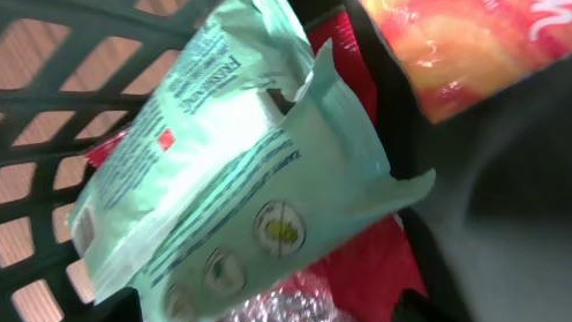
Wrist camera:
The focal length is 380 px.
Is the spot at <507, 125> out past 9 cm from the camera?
yes
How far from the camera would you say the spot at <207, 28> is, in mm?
106 mm
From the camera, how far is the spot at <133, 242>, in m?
0.111 m
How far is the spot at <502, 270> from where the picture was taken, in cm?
12.2 cm
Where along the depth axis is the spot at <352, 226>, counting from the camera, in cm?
8.1 cm
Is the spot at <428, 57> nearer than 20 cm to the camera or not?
yes
